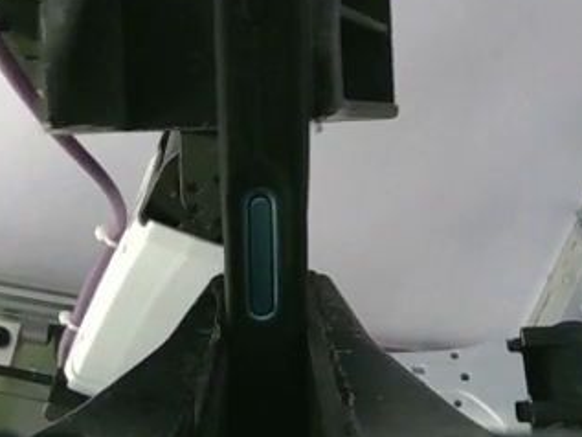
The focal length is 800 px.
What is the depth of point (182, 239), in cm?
37.3
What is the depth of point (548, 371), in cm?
49.4
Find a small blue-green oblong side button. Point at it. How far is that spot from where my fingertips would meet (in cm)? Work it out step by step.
Where the fingertips would meet: pixel (271, 287), depth: about 14.9 cm
Small blue-green oblong side button: pixel (259, 257), depth: about 11.2 cm
Ahead = object depth - fingertip depth = 11.2 - 14.9 = -3.7 cm
Right of the fingertips: about -0.1 cm
Down from the fingertips: about -0.9 cm
Distance = sqrt(ahead^2 + right^2 + down^2) = sqrt((-3.7)^2 + (-0.1)^2 + (-0.9)^2) = 3.8 cm
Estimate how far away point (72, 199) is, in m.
0.821
